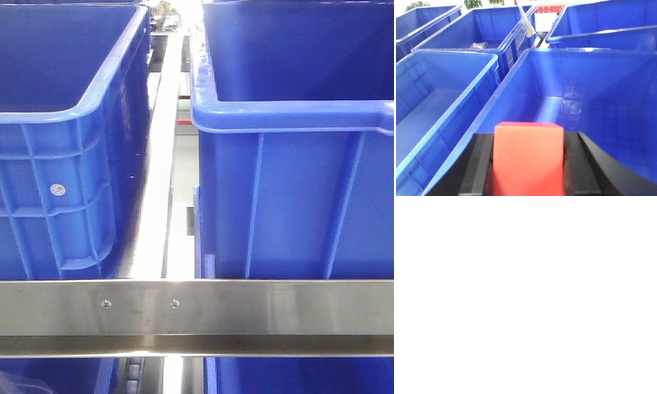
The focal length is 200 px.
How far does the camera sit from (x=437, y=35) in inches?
32.30

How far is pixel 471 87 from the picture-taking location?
1.558 feet

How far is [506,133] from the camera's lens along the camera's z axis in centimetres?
9.7

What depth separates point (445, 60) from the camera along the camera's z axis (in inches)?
26.16

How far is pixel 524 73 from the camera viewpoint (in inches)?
21.97

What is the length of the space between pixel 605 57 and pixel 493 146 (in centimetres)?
49.0

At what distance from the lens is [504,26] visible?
3.401 feet

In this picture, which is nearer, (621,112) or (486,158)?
(486,158)

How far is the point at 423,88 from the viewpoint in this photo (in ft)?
2.37

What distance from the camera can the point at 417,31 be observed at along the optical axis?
2.890ft

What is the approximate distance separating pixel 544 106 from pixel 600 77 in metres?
0.18

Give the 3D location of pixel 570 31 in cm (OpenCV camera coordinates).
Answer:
(20.4, -27.3, 92.9)

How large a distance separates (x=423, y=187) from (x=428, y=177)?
0.02m

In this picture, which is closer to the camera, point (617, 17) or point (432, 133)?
point (432, 133)

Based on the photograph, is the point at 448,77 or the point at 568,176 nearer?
the point at 568,176

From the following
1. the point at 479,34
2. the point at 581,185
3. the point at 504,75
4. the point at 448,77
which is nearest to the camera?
the point at 581,185

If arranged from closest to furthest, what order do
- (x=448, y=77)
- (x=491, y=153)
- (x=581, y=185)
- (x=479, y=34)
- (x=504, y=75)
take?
1. (x=581, y=185)
2. (x=491, y=153)
3. (x=504, y=75)
4. (x=448, y=77)
5. (x=479, y=34)

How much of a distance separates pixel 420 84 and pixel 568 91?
0.51 m

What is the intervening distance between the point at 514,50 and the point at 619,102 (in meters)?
0.38

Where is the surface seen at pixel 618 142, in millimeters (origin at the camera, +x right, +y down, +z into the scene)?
(224, 126, 494)

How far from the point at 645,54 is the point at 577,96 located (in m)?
0.21

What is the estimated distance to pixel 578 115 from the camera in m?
0.58

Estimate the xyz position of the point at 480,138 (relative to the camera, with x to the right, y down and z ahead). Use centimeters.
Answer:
(-2.4, 2.5, 10.6)
